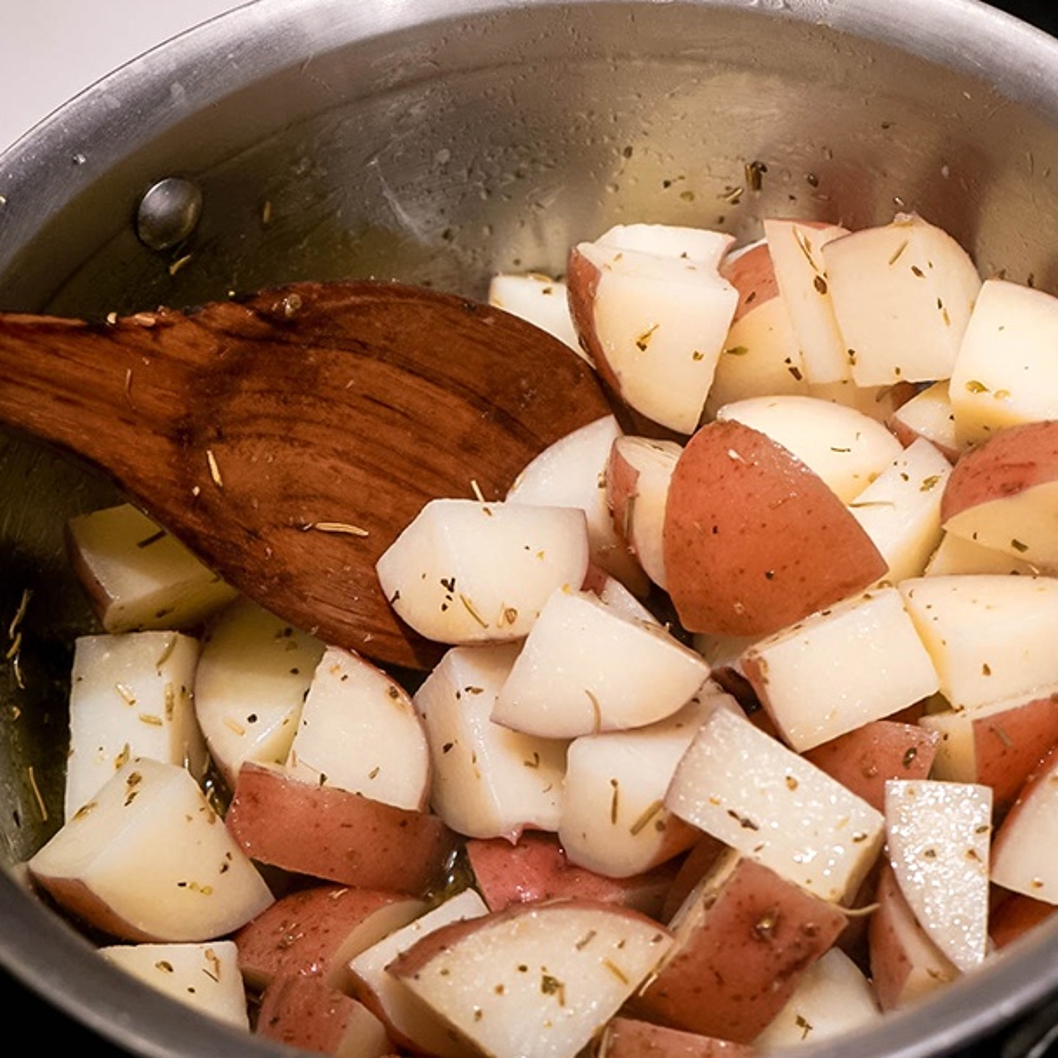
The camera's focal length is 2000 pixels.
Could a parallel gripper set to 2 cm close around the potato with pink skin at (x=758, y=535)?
no

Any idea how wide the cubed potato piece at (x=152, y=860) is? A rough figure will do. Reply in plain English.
To fit around the cubed potato piece at (x=152, y=860), the fingers should spread 3 cm.

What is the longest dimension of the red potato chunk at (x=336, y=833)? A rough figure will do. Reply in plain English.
The overall length of the red potato chunk at (x=336, y=833) works out to 3 cm.

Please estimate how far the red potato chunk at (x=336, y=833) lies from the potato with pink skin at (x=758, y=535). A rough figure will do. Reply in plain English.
From the red potato chunk at (x=336, y=833) to the potato with pink skin at (x=758, y=535) it is 8 cm.

